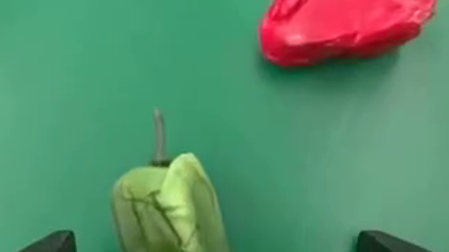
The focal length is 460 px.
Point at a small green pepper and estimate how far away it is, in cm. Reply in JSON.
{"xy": [174, 241], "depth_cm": 9.8}
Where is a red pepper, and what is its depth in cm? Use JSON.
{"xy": [351, 4], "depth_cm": 10.8}
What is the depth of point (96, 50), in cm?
14.1
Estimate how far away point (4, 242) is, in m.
0.133
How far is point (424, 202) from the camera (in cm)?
11.4
